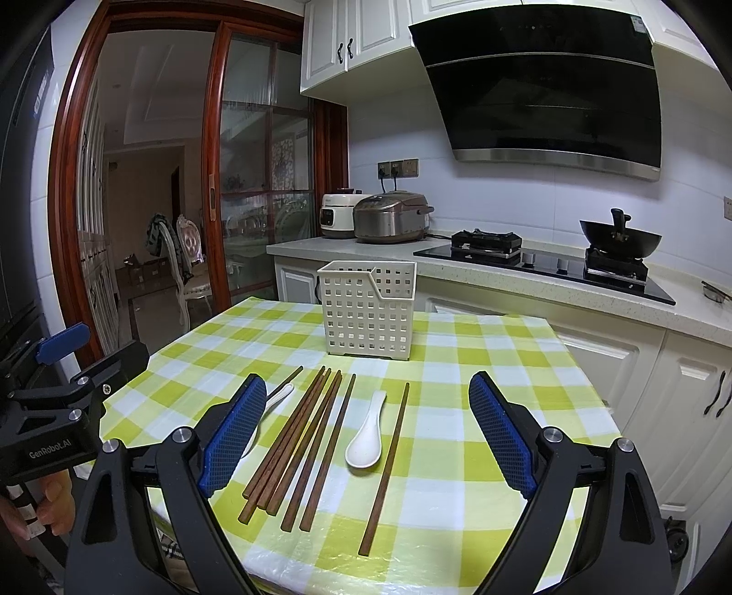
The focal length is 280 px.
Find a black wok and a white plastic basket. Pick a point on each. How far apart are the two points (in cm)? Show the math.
Black wok: pixel (603, 238), depth ≈ 58.9 cm
White plastic basket: pixel (367, 298), depth ≈ 43.2 cm
Offset in the image plane ≈ 70.4 cm
Depth offset = 58.9 - 43.2 = 15.7 cm
Total distance = sqrt(offset in the image plane^2 + depth offset^2) = sqrt(70.4^2 + 15.7^2) = 72.1 cm
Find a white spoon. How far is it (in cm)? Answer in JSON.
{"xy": [364, 449], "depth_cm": 26.3}
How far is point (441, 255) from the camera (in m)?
0.809
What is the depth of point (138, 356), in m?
0.117
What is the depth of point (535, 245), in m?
1.026
